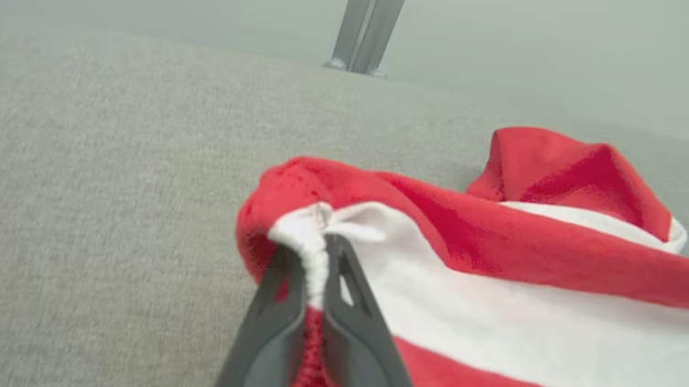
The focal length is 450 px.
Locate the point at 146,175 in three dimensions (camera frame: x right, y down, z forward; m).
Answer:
(-0.106, -0.010, 0.233)

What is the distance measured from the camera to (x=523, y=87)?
0.803 m

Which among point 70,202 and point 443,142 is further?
point 443,142

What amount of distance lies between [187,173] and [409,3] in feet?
1.748

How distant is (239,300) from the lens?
196mm

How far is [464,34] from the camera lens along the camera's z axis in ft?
2.361

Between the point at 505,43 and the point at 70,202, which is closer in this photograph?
the point at 70,202

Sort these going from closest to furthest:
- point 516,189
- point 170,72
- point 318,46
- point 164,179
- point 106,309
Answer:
1. point 106,309
2. point 164,179
3. point 516,189
4. point 170,72
5. point 318,46

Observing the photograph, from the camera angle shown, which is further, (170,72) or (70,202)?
(170,72)

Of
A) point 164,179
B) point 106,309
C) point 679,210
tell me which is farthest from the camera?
point 679,210

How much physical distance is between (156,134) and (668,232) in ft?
0.914

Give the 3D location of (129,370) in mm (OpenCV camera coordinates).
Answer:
(-82, 68, 160)

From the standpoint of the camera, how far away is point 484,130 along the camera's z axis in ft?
1.266

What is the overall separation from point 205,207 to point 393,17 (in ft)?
1.786

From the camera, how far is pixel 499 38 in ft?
2.407

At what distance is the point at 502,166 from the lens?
0.925 feet

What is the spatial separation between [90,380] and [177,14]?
0.591 m

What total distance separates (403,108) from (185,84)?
17.1cm

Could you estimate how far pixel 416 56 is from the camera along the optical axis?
0.732 m

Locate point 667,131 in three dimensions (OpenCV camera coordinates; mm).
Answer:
(621, -118, 924)

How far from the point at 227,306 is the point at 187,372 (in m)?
0.034

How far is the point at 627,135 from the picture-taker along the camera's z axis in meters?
0.484

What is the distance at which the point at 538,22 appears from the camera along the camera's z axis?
28.58 inches
